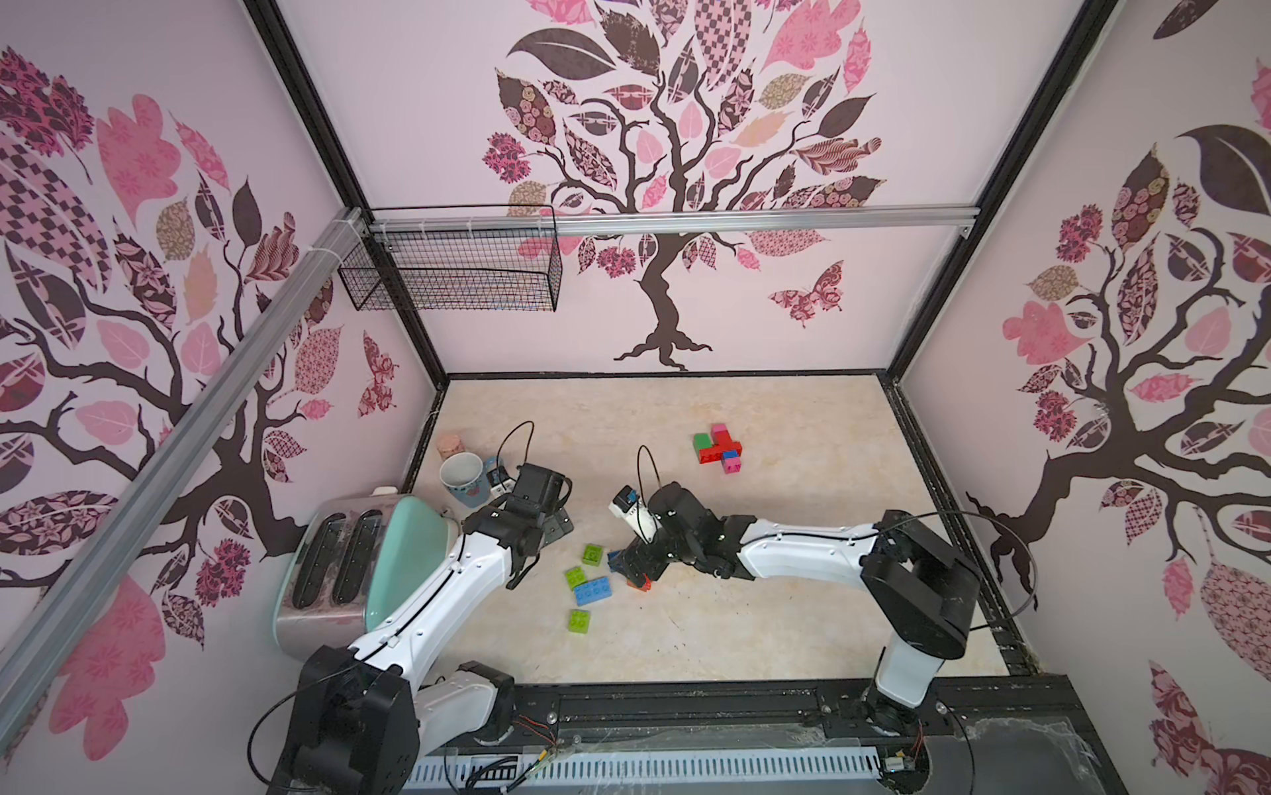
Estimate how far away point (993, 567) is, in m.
0.952
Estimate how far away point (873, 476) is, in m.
1.046
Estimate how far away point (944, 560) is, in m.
0.491
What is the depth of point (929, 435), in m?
1.161
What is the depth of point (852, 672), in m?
0.802
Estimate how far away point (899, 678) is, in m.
0.636
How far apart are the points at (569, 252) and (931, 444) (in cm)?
95.0
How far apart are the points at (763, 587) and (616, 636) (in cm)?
28.2
